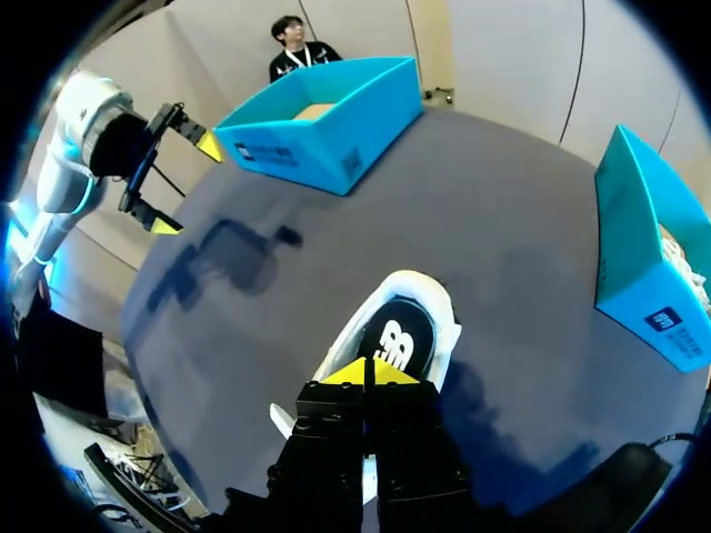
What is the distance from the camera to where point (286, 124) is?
25.6 centimetres

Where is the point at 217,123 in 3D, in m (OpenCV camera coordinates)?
(-1.033, -1.004, 1.077)

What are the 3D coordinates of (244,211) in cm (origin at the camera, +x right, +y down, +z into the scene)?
(-25.3, -12.4, 41.0)

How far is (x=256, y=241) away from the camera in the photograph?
1.199 feet

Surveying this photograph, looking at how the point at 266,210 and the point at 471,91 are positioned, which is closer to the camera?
the point at 266,210

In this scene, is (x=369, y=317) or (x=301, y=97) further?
(x=301, y=97)

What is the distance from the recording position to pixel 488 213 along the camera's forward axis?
0.958 ft

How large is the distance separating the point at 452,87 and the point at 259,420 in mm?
2617

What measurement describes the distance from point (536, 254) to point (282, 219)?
391 millimetres

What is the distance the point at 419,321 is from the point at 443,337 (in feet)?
0.071

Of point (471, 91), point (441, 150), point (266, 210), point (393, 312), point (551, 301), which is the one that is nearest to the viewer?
point (393, 312)

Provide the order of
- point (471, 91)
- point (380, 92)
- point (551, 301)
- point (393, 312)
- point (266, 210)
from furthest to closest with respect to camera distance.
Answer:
point (471, 91)
point (266, 210)
point (380, 92)
point (551, 301)
point (393, 312)

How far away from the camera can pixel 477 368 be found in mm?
220

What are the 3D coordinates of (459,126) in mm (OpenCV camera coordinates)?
(181, -302, 387)

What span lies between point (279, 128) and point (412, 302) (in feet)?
0.971

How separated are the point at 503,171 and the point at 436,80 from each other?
216.4cm

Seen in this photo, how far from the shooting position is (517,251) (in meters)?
0.261

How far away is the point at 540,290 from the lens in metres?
0.233

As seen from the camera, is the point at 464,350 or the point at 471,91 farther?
the point at 471,91

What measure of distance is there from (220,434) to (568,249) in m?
0.579

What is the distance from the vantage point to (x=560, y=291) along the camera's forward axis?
225 millimetres

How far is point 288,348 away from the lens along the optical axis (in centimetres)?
27.5

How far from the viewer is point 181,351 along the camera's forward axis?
31.2cm
